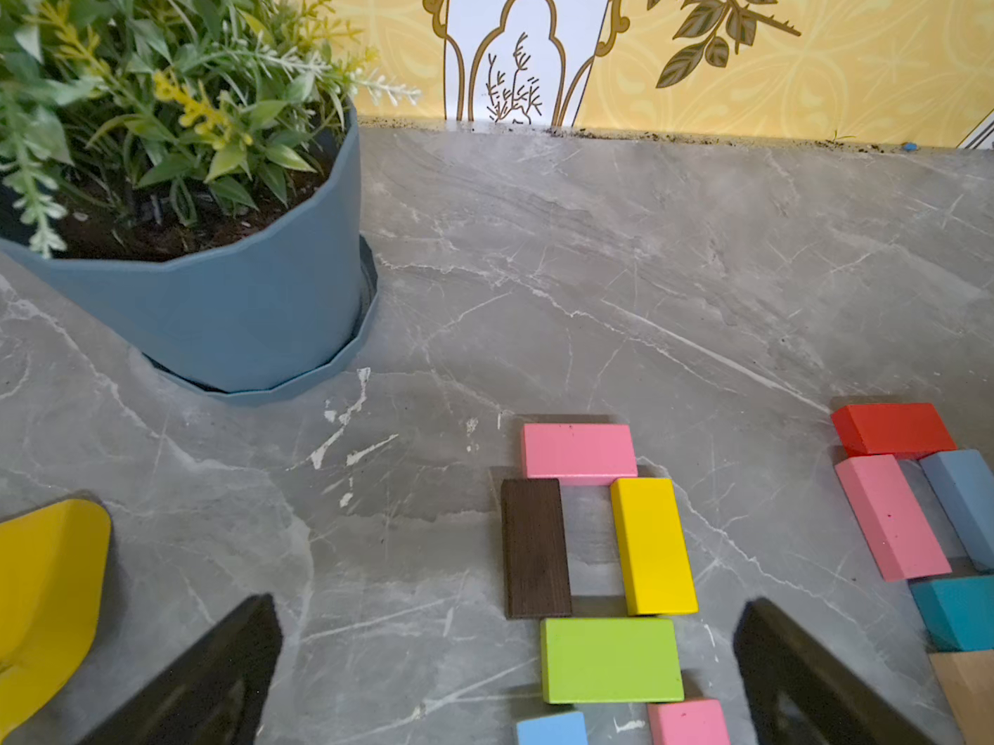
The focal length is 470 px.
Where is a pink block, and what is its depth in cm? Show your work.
Pixel: (905, 547)
Edge pixels: (863, 532), (919, 506)
Size in pixels = sqrt((919 - 863)^2 + (532 - 506)^2) = 62 px
True size: about 3.5 cm
Distance = focal length * true size / size in pixels = 470 * 3.5 / 62 = 26.5 cm
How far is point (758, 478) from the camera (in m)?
0.273
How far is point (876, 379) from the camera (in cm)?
31.9
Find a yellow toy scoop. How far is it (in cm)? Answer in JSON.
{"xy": [10, 620], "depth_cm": 18.1}
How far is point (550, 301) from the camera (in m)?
0.320
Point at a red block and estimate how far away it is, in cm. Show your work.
Pixel: (900, 429)
Edge pixels: (837, 431), (947, 431)
Size in pixels = 947 - 837 = 110 px
True size: about 6.5 cm
Distance = focal length * true size / size in pixels = 470 * 6.5 / 110 = 27.8 cm
